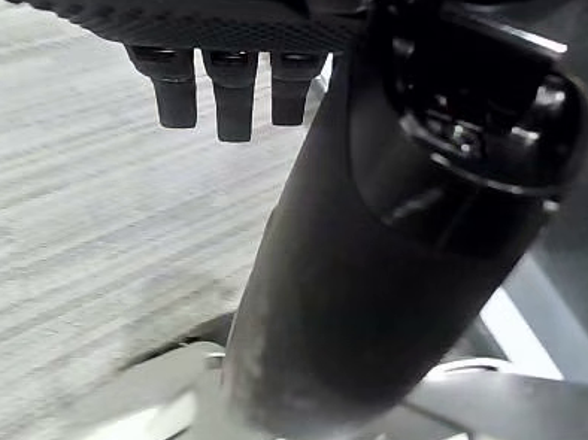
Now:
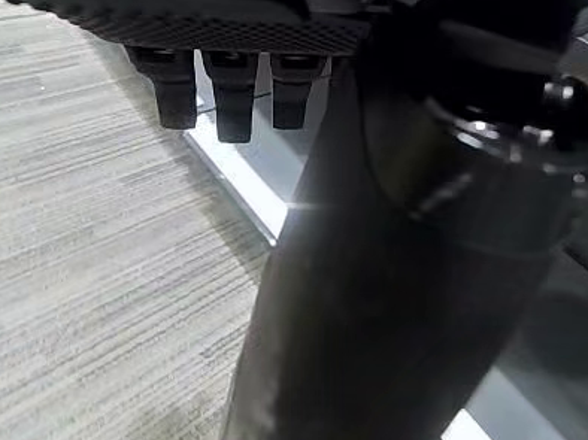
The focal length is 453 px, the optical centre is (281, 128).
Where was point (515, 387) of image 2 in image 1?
hidden
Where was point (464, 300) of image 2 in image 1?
on the gripper
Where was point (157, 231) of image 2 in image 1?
hidden
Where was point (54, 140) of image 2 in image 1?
out of view
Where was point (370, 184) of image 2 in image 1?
on the gripper
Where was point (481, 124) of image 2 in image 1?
on the gripper
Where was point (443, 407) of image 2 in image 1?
on the gripper
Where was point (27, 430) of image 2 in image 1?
[94, 162]
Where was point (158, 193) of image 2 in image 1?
hidden
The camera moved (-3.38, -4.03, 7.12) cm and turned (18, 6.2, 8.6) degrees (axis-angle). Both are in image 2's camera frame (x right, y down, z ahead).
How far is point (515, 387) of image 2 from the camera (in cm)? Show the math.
Same point in image 1: hidden, so can't triangulate
Depth ≈ 47.9 cm
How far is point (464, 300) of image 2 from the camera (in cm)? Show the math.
Same point in image 1: it moves with the camera, so can't triangulate
Depth ≈ 6.2 cm
